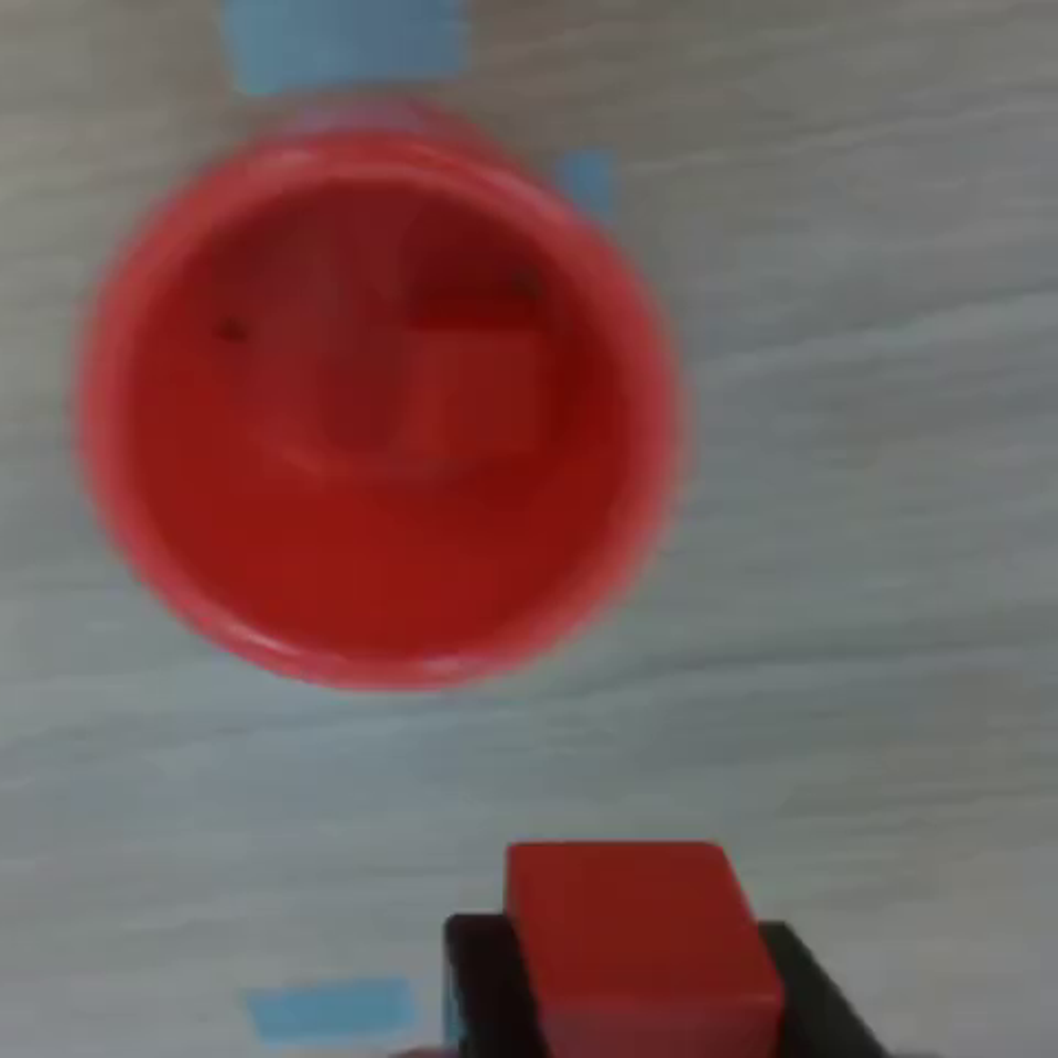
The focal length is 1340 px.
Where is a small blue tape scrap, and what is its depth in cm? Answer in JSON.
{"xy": [292, 45], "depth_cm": 25.5}
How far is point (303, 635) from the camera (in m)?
0.240
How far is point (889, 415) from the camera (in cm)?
28.8
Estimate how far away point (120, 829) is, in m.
0.350
